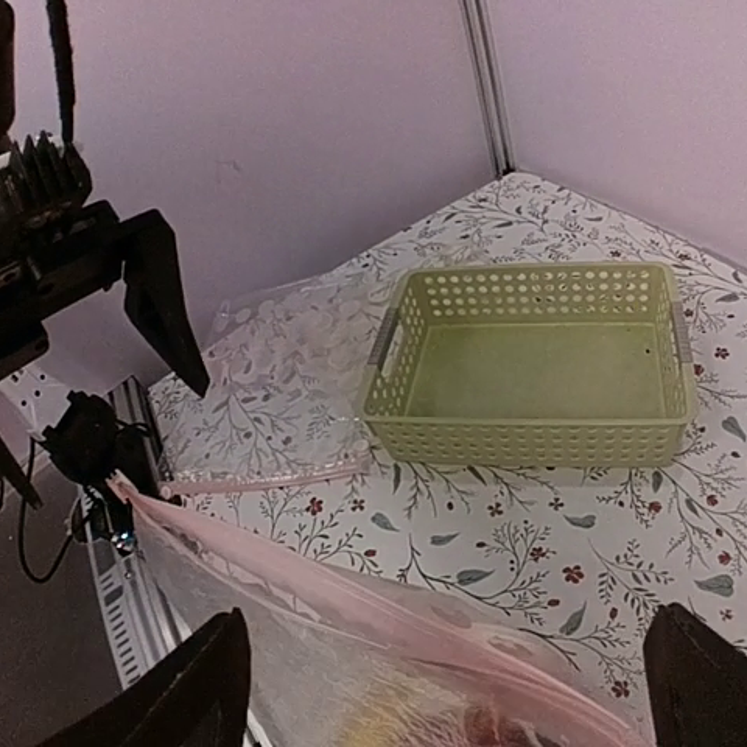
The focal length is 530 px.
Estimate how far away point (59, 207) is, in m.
0.14
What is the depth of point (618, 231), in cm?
70.1
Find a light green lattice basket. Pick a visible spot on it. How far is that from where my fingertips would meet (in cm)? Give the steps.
Where the fingertips would meet: pixel (447, 642), depth ≈ 9.3 cm
Light green lattice basket: pixel (506, 364), depth ≈ 57.1 cm
Ahead = object depth - fingertip depth = 57.1 - 9.3 = 47.8 cm
Right of the fingertips ≈ 7.0 cm
Down from the fingertips ≈ -5.9 cm
Straight-line distance = √(ahead² + right² + down²) = √(47.8² + 7.0² + (-5.9)²) = 48.7 cm
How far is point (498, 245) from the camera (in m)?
0.73
